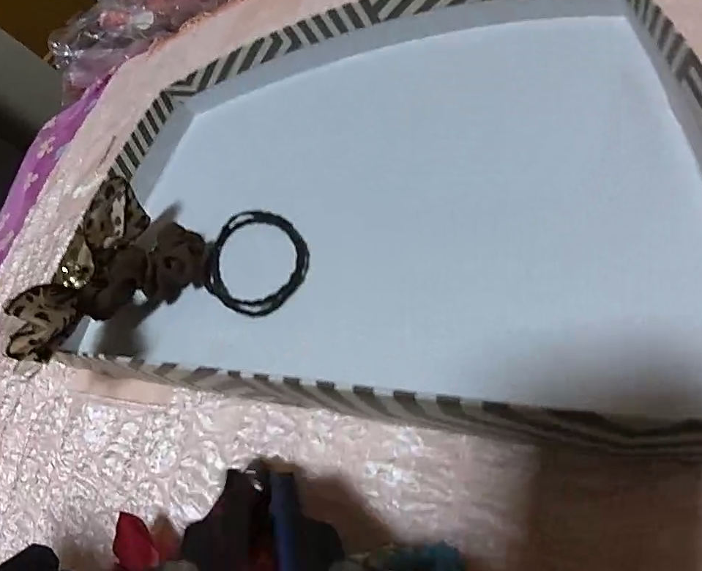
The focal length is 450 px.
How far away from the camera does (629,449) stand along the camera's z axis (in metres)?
0.087

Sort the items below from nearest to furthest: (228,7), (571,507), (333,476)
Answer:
(571,507)
(333,476)
(228,7)

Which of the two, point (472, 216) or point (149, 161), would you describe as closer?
point (472, 216)

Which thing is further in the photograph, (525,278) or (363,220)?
(363,220)

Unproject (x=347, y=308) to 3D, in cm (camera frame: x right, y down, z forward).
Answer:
(-0.1, 0.8, 16.2)

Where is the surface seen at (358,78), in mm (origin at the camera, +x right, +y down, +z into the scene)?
(10, -120, 242)

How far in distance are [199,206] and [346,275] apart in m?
0.125

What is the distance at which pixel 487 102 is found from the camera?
0.609ft

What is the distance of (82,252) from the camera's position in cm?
22.6

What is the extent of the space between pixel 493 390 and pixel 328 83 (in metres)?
0.207

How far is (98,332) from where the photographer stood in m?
0.236

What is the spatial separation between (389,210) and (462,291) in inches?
1.96

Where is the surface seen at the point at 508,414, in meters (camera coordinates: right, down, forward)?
(0.033, 0.025, 0.086)

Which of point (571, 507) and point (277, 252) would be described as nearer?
point (571, 507)

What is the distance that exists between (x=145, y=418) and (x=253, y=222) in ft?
0.351

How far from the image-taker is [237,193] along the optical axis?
237mm

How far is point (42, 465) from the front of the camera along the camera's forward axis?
20.2 centimetres

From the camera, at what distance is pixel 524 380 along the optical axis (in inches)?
4.75

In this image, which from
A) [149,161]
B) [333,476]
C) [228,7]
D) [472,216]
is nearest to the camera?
[333,476]

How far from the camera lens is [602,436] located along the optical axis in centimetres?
8.2

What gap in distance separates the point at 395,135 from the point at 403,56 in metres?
0.071

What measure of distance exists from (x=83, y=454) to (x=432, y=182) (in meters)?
0.214

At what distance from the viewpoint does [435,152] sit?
0.184 metres
